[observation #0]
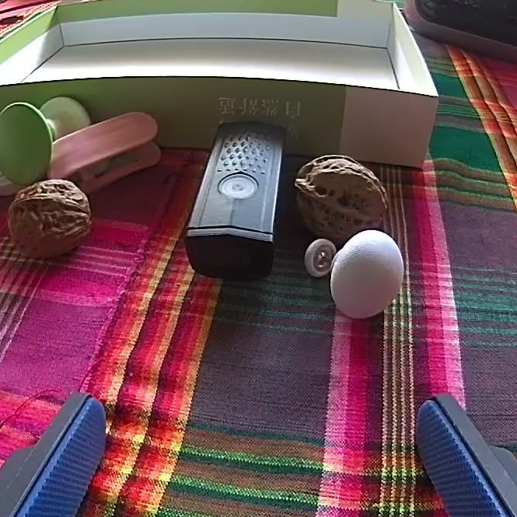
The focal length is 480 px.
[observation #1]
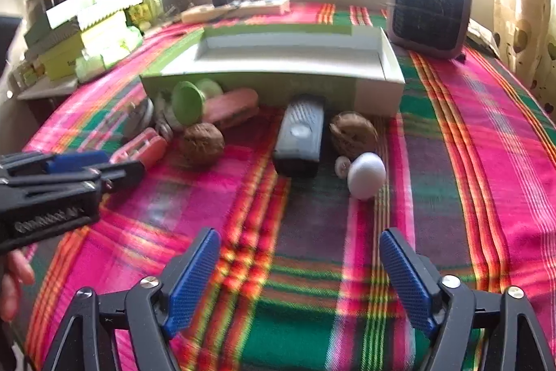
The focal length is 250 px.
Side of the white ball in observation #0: right.
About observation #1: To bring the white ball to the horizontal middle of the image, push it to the left.
